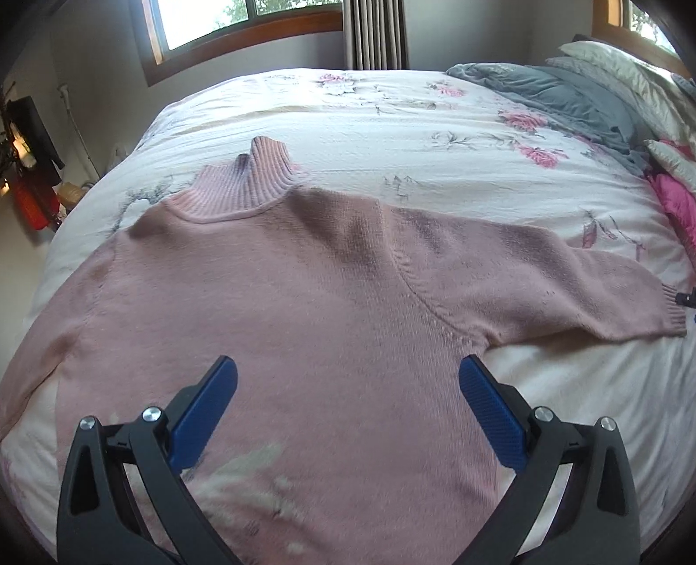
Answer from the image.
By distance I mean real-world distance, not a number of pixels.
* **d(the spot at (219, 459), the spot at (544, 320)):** 11 in
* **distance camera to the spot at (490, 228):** 11 in
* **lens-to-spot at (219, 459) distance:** 6 in
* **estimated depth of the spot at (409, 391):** 7 in
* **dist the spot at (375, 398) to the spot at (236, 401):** 4 in
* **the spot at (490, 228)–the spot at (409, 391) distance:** 8 in
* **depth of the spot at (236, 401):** 7 in
